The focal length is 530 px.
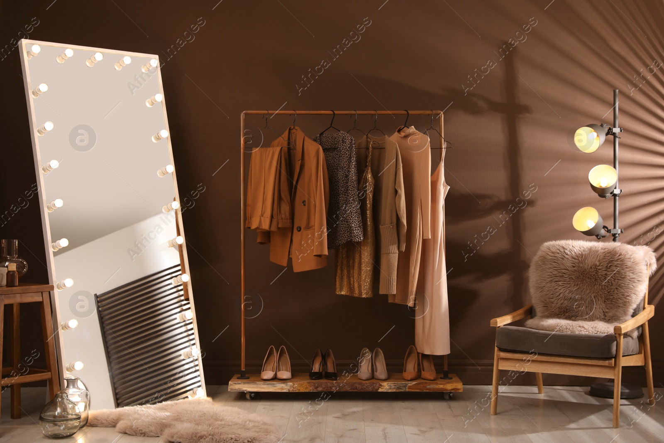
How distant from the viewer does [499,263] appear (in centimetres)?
348

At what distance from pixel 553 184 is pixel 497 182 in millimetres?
370

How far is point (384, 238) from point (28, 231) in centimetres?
234

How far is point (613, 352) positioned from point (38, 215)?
3505mm

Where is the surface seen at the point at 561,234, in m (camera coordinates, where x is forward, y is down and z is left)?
(3.48, 0.09, -1.52)

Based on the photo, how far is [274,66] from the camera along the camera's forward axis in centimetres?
352

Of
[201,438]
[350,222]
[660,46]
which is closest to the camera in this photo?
[201,438]

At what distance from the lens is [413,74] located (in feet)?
11.5

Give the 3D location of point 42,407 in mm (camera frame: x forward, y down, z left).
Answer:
(2998, 1057, 1650)

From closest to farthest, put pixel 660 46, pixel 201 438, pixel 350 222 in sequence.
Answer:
pixel 201 438 < pixel 350 222 < pixel 660 46

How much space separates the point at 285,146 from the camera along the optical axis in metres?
3.10

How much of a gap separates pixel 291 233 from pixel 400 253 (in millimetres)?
646

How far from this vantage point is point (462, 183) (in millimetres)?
3484

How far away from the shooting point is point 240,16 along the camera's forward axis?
11.6 ft

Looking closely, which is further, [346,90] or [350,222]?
[346,90]

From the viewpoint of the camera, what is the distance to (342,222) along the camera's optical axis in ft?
9.63

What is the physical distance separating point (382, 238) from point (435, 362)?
3.37ft

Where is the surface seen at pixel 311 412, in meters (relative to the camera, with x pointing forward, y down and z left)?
(2.86, 1.03, 0.11)

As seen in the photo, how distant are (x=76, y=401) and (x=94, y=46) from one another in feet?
7.52

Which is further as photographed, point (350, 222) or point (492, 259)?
point (492, 259)

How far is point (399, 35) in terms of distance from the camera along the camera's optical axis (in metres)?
3.52

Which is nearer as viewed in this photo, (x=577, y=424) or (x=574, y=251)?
(x=577, y=424)

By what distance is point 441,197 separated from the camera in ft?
10.0
